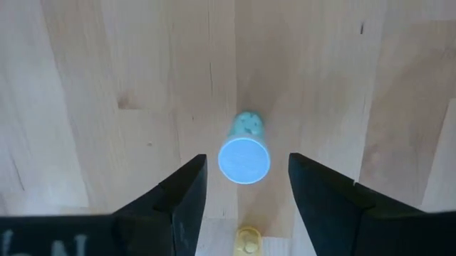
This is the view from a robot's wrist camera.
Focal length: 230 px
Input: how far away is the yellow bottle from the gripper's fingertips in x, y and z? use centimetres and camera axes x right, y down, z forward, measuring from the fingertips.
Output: (0.8, 7.8, 8.5)
